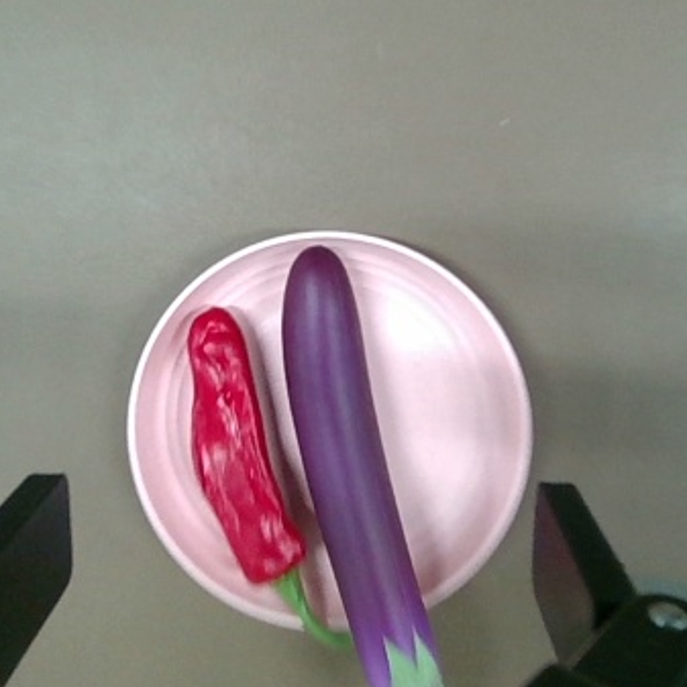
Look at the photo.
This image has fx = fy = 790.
Measure the sideways offset of the pink plate located at (480, 406) from the jaws. right 2.9 inches
What's the approach distance from the fingertips to the pink plate located at (480, 406)? 9.3 inches
